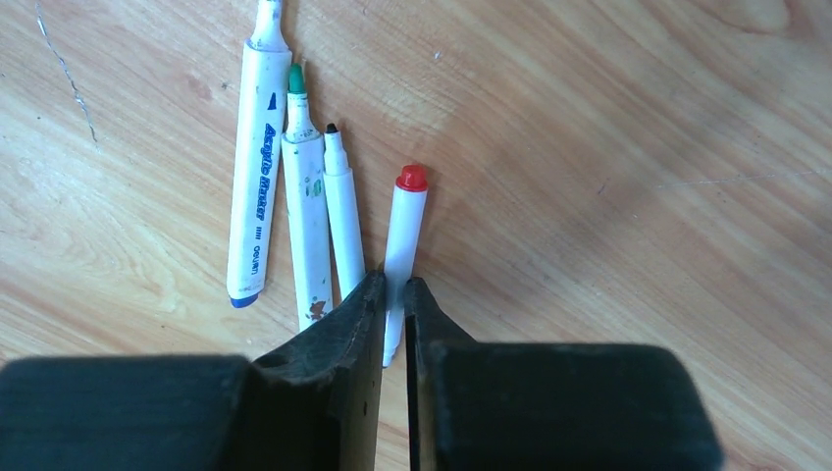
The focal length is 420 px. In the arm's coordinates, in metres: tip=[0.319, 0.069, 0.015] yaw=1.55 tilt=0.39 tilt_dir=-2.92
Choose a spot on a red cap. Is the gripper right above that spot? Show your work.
Red cap: at (411, 181)
Where the gripper would land: (395, 284)
Gap right in the picture ≈ 0.007 m
Gap up in the picture ≈ 0.041 m
Picture right, in the arm's axes = (cos(yaw), sin(yaw)) = (cos(1.55), sin(1.55)) = (0.021, 1.000)
Picture up, in the arm's axes = (-sin(yaw), cos(yaw)) = (-1.000, 0.021)
Move = gap right × picture right + gap up × picture up = 0.007 × (0.021, 1.000) + 0.041 × (-1.000, 0.021) = (-0.041, 0.008) m
New position = tip + move = (0.319, 0.069) + (-0.041, 0.008) = (0.278, 0.077) m
Distance to move = √((-0.041)² + 0.008²) = 0.042 m
Lined up (within 0.02 m)? 0.042 ≥ 0.02, so no
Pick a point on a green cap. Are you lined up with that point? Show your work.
Green cap: at (295, 73)
Where the gripper would land: (395, 284)
Gap right in the picture ≈ -0.023 m
Gap up in the picture ≈ 0.072 m
Picture right, in the arm's axes = (cos(yaw), sin(yaw)) = (cos(1.55), sin(1.55)) = (0.021, 1.000)
Picture up, in the arm's axes = (-sin(yaw), cos(yaw)) = (-1.000, 0.021)
Move = gap right × picture right + gap up × picture up = -0.023 × (0.021, 1.000) + 0.072 × (-1.000, 0.021) = (-0.072, -0.021) m
New position = tip + move = (0.319, 0.069) + (-0.072, -0.021) = (0.247, 0.048) m
Distance to move = √((-0.072)² + (-0.021)²) = 0.075 m
Lined up (within 0.02 m)? 0.075 ≥ 0.02, so no
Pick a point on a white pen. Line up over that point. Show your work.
White pen: at (267, 54)
Where the gripper would land: (395, 284)
Gap right in the picture ≈ -0.029 m
Gap up in the picture ≈ 0.076 m
Picture right, in the arm's axes = (cos(yaw), sin(yaw)) = (cos(1.55), sin(1.55)) = (0.021, 1.000)
Picture up, in the arm's axes = (-sin(yaw), cos(yaw)) = (-1.000, 0.021)
Move = gap right × picture right + gap up × picture up = -0.029 × (0.021, 1.000) + 0.076 × (-1.000, 0.021) = (-0.077, -0.027) m
New position = tip + move = (0.319, 0.069) + (-0.077, -0.027) = (0.242, 0.042) m
Distance to move = √((-0.077)² + (-0.027)²) = 0.082 m
Already lined up (within 0.02 m)? 0.082 ≥ 0.02, so no
